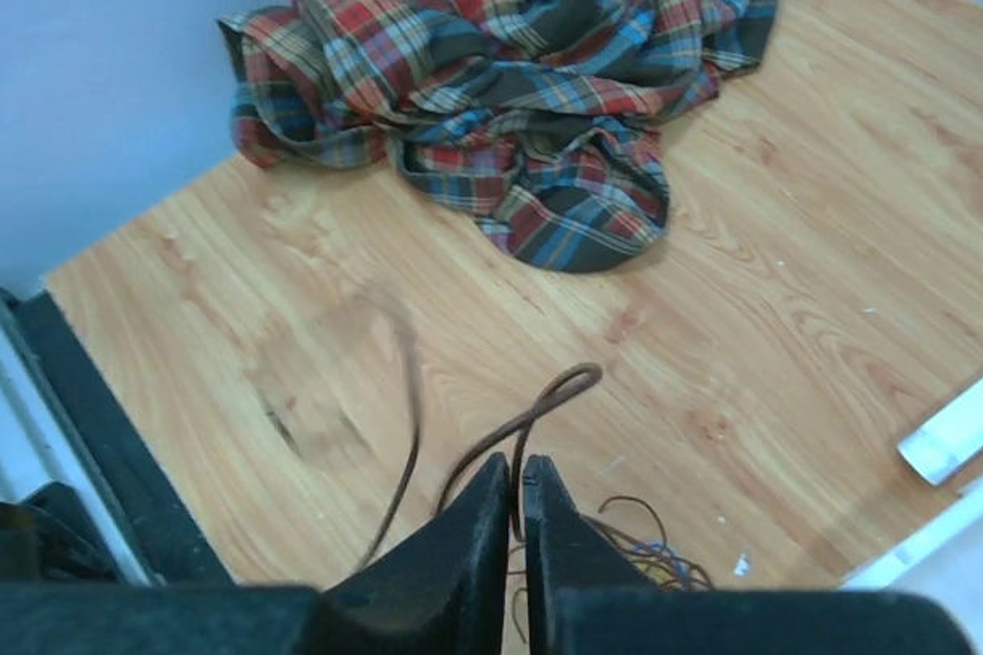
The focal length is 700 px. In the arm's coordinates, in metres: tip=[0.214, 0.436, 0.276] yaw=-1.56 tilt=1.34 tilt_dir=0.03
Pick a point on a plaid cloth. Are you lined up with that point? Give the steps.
Plaid cloth: at (510, 94)
Spot straight below the gripper: (570, 632)
Gap right in the picture ≈ -0.034 m
Gap up in the picture ≈ 0.321 m
Picture right, in the arm's axes = (cos(yaw), sin(yaw)) = (cos(-1.56), sin(-1.56)) = (0.011, -1.000)
Picture up, in the arm's axes = (-sin(yaw), cos(yaw)) = (1.000, 0.011)
Move = gap right × picture right + gap up × picture up = -0.034 × (0.011, -1.000) + 0.321 × (1.000, 0.011) = (0.321, 0.038) m
New position = tip + move = (0.214, 0.436) + (0.321, 0.038) = (0.535, 0.474) m
Distance to move = √(0.321² + 0.038²) = 0.323 m
Lined up (within 0.02 m)? 0.323 ≥ 0.02, so no
